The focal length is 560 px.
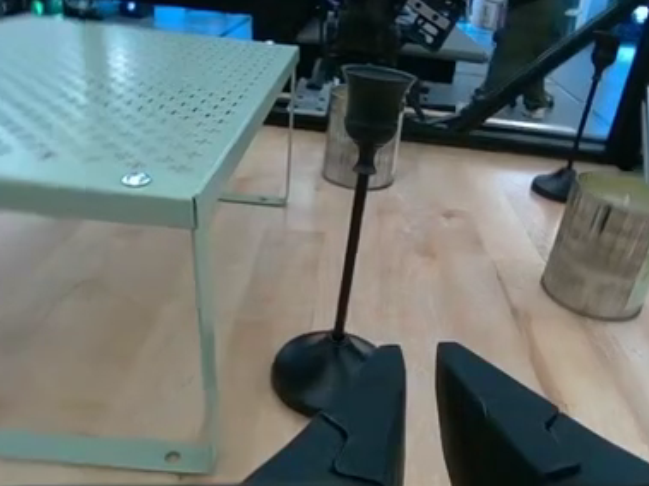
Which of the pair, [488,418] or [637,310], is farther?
[637,310]

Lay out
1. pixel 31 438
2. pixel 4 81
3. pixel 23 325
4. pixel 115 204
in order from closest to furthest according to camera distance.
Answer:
pixel 115 204
pixel 31 438
pixel 4 81
pixel 23 325

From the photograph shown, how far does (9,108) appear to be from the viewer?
0.26m

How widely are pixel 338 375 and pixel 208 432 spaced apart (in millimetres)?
74

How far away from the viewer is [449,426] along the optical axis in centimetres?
9.3

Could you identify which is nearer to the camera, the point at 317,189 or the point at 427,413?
the point at 427,413

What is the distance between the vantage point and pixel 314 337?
0.32 metres

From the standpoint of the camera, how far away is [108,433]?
0.879 feet

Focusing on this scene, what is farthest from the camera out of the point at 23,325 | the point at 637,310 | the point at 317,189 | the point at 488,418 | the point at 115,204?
the point at 317,189

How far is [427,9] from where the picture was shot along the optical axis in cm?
52.6

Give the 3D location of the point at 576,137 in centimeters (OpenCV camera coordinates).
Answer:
(35.3, -14.7, 75.6)

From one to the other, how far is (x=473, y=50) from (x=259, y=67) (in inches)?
29.80

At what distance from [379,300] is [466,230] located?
156 millimetres

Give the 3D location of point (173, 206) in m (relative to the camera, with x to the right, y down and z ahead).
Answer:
(-0.051, -0.012, 0.192)

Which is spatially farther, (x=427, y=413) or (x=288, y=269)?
(x=288, y=269)

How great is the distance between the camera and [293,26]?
3.563 feet

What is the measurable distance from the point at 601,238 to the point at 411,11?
294mm

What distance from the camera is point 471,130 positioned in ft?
2.40

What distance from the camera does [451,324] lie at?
363mm

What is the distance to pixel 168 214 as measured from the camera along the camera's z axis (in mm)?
194

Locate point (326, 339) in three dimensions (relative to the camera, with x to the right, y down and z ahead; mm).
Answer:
(2, 55, 315)

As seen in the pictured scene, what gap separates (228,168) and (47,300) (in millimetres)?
199

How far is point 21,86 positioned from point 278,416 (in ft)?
0.69
